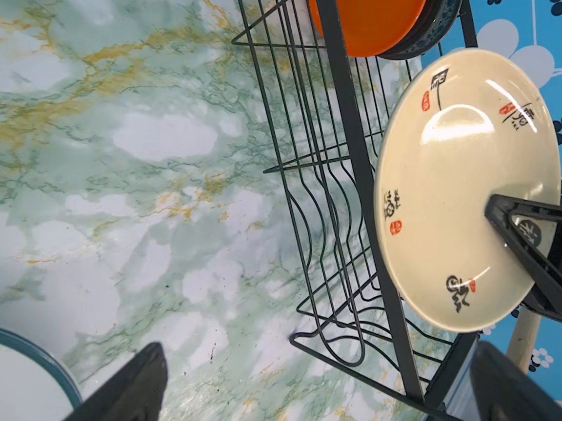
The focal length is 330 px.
Input: Where do I need to move, side to side and up and down, to be pointing at the cream plate @ (x=470, y=141), in inches? Return JSON. Count left and down as positive.
Output: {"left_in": -4.2, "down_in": -0.3}
Input: If the end effector travels 10 inches straight along where it's pointed, does it stop short of the cream plate @ (x=470, y=141)? Return JSON.
Output: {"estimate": false}
